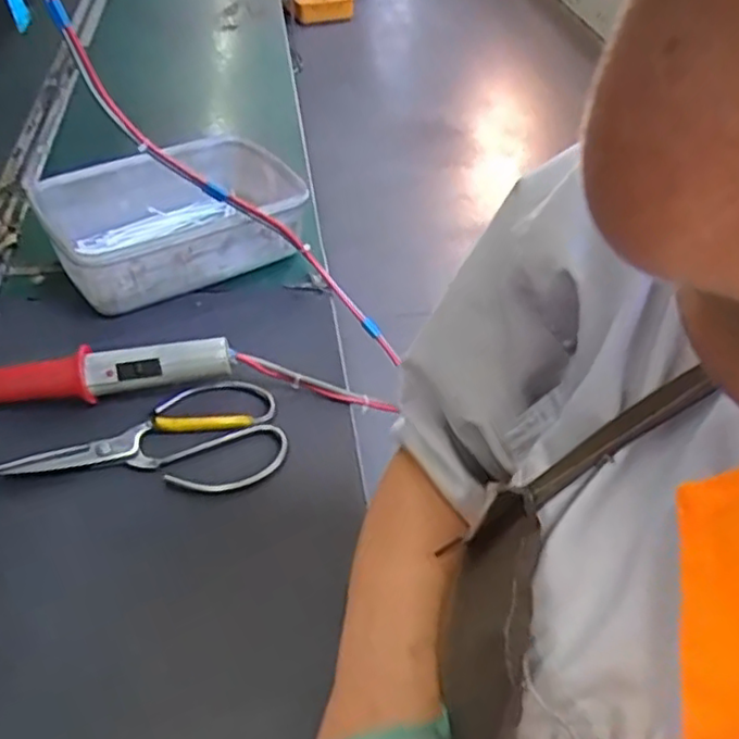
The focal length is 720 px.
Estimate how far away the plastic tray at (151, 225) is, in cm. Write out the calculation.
Endpoints: (57, 253), (305, 182)
Real size ≈ 24.3 cm
Size in pixels = sqrt((305 - 57)^2 + (253 - 182)^2) = 258 px
Depth = focal length * real size / size in pixels = 720 * 24.3 / 258 = 67.8 cm
